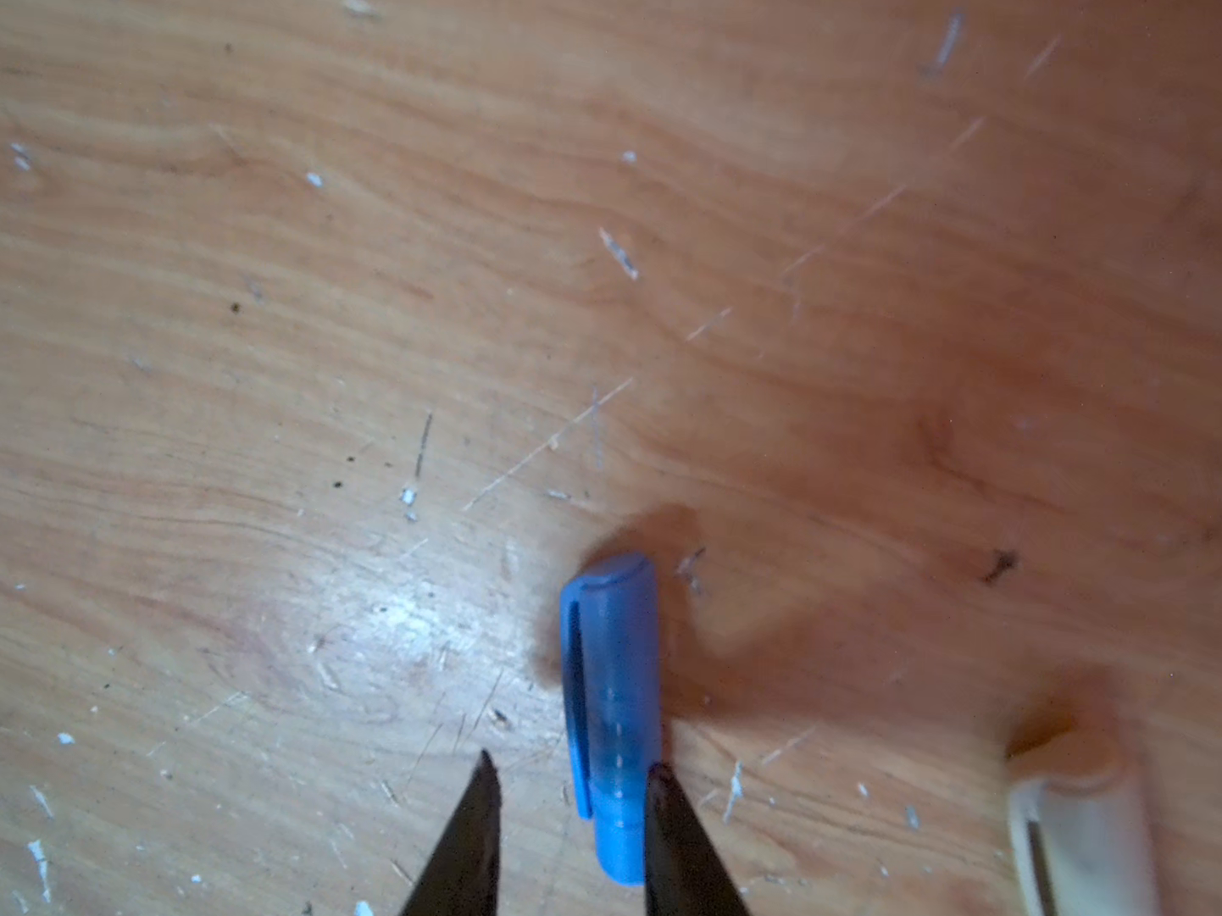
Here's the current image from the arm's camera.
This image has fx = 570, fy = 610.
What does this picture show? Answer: It shows a gripper's dark fingers near a blue pen cap on a scuffed wooden surface, with a whitish capped object partly visible in the corner.
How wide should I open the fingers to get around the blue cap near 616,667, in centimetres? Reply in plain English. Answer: 1.8 centimetres wide.
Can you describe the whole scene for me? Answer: A blue pen cap with a clip lies on a scratched, orange-brown wooden surface, with two dark gripper fingers reaching in from the bottom edge. Part of a similar whitish object with a clip shows in the lower right corner. Light reflects off the glossy wood to the left of the blue cap.
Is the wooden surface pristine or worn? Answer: Worn, scratched and chipped
